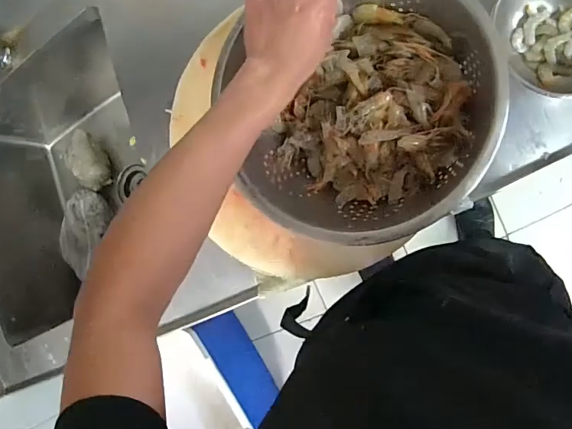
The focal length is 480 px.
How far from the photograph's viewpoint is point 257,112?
0.40m

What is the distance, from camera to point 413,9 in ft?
1.50

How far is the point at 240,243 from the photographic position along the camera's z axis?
0.57 m

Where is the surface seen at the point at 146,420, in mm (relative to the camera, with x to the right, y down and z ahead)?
(-94, 132, 277)

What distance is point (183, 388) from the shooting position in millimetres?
1849

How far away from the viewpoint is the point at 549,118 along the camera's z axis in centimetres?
57.8

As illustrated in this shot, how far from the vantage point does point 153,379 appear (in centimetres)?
30.1

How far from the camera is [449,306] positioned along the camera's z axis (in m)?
0.35

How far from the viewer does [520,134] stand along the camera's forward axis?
1.928 feet

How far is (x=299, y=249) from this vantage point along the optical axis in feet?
1.82
